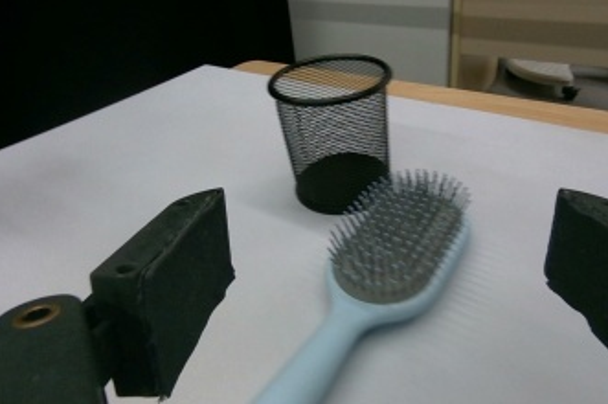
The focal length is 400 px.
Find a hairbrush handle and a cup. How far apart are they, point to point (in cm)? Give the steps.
Hairbrush handle: at (302, 381), depth ≈ 18.7 cm
Cup: at (318, 123), depth ≈ 26.7 cm
Difference in the image plane ≈ 13.3 cm
Depth difference = 26.7 - 18.7 = 8.0 cm
Distance = sqrt(difference in the image plane^2 + depth difference^2) = sqrt(13.3^2 + 8.0^2) = 15.5 cm
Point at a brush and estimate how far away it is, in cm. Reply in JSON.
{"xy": [399, 234], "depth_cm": 25.4}
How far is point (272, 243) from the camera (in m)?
0.292
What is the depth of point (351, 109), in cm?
26.3
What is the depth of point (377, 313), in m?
0.216
